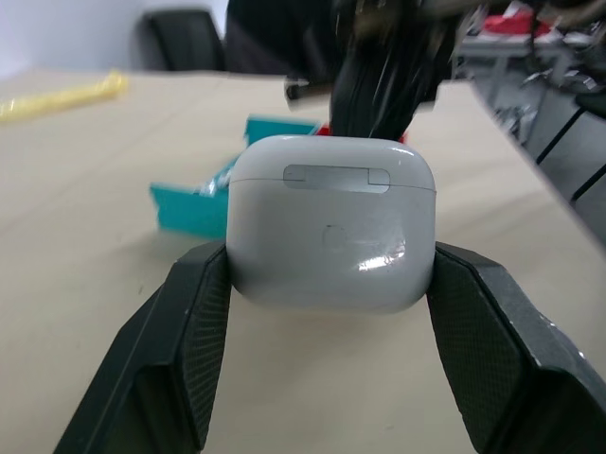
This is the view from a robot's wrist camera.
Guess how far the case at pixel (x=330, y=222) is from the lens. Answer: ~3.5in
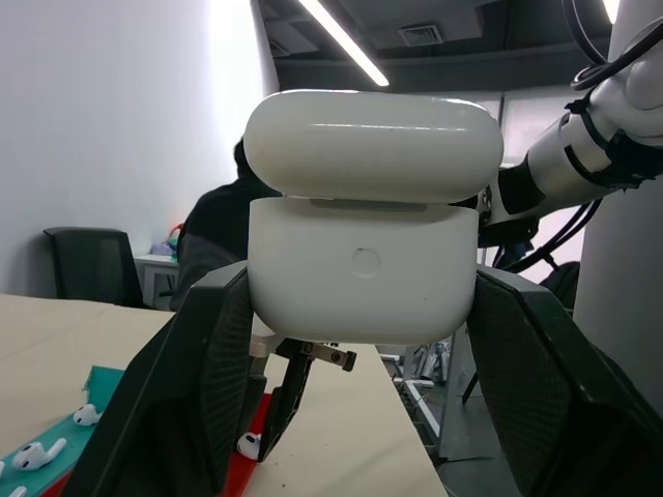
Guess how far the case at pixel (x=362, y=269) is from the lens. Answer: ~3.4in
